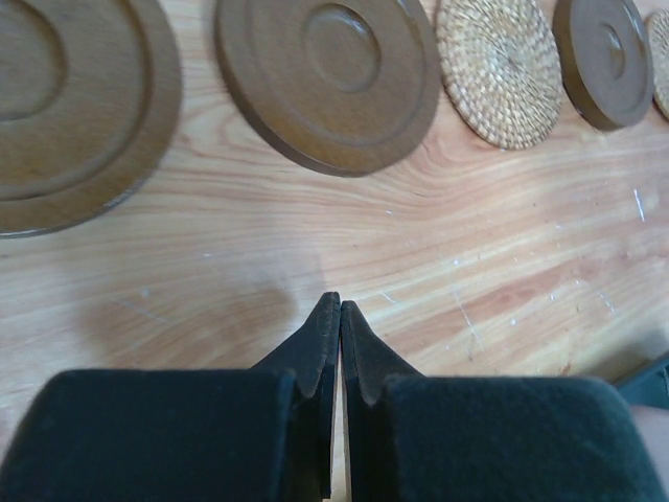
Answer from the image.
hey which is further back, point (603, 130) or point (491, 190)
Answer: Point (603, 130).
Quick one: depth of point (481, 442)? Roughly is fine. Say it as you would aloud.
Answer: Three centimetres.
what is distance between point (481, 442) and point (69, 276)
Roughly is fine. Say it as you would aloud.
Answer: Fourteen centimetres.
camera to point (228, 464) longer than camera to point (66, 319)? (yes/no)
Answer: No.
